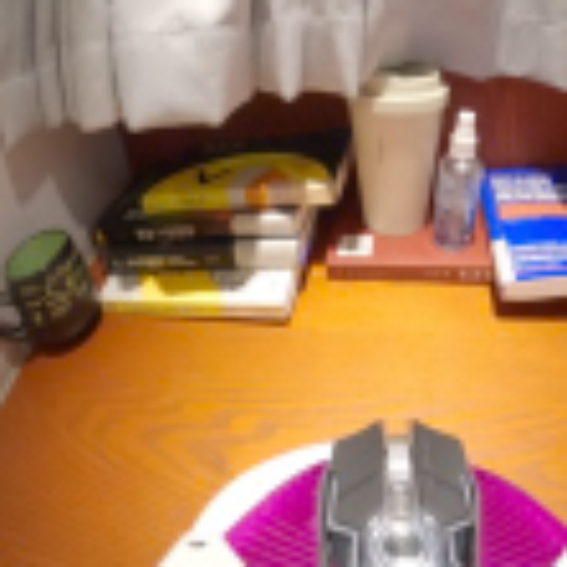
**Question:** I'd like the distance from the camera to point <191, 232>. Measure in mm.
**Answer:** It's about 439 millimetres away.

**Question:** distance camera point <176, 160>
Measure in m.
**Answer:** It's about 0.532 metres away.

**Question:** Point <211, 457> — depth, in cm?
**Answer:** Its depth is about 31.6 centimetres.

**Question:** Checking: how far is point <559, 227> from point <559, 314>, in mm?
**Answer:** The distance is about 87 millimetres.

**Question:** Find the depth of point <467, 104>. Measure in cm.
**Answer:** Roughly 45.8 centimetres.

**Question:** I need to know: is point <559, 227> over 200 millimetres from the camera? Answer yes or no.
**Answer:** Yes.

